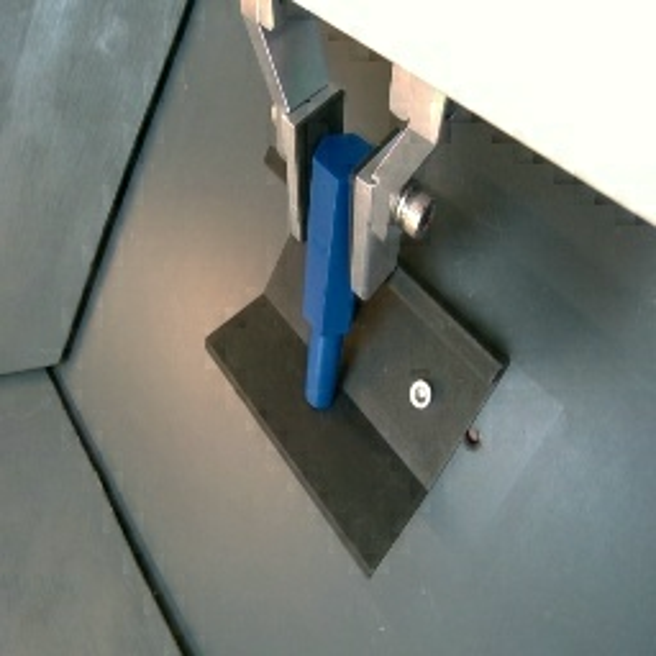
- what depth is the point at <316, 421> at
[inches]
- 7.6 inches
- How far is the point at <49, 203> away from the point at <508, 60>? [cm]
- 33.1 centimeters
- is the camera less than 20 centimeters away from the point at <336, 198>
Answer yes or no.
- yes
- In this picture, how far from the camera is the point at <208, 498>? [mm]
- 257 millimeters
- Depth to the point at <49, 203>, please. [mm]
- 294 millimeters
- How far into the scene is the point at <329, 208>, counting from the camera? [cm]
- 13.1 centimeters
